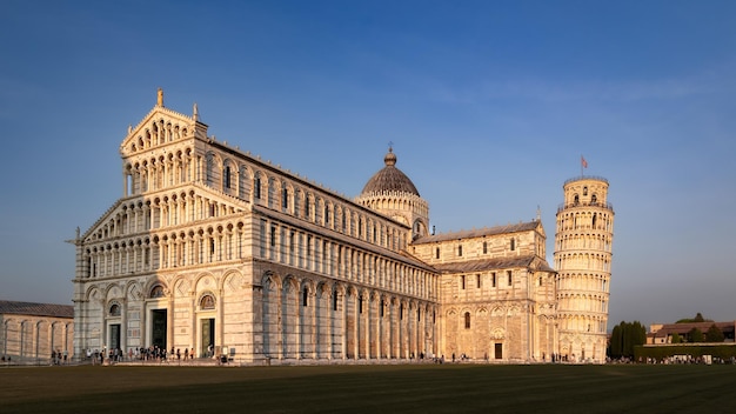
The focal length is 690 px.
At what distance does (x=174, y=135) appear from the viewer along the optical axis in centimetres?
6156

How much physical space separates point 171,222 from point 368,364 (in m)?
21.2

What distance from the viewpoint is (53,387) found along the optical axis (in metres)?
22.8

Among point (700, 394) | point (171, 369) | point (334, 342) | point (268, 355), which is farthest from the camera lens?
point (334, 342)

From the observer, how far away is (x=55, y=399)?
18.2m

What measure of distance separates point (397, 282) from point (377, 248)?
4.53 m

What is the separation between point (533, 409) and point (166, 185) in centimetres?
5058

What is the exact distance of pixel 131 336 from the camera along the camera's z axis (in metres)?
61.6

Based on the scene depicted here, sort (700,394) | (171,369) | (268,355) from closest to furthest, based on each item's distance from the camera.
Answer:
(700,394), (171,369), (268,355)

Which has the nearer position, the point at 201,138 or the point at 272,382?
the point at 272,382

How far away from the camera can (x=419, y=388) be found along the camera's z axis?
23672mm

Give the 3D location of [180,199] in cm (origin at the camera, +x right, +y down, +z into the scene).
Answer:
(-1632, -67, 6006)

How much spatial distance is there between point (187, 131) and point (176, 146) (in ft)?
5.99

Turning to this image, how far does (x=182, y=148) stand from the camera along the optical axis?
198ft

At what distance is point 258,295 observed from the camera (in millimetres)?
54156

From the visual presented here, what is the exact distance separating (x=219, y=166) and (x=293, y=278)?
12.5 m

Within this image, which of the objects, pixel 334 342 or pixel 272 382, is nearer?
pixel 272 382

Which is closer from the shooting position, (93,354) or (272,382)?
(272,382)

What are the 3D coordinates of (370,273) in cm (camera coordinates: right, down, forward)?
(31, 699, 7262)

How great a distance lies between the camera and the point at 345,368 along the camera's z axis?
44531 mm

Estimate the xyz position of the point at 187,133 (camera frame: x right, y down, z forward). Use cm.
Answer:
(-1571, -640, 6009)

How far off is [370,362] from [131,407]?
165 ft

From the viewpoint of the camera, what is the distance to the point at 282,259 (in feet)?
190
